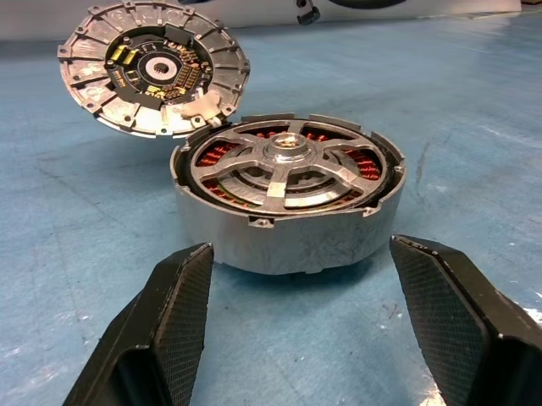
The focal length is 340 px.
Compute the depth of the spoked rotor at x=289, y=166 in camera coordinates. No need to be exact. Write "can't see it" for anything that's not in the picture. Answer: 136 millimeters.
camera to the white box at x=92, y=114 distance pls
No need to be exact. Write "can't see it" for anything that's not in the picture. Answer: can't see it
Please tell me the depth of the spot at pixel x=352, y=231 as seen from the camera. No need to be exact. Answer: 115 millimeters.
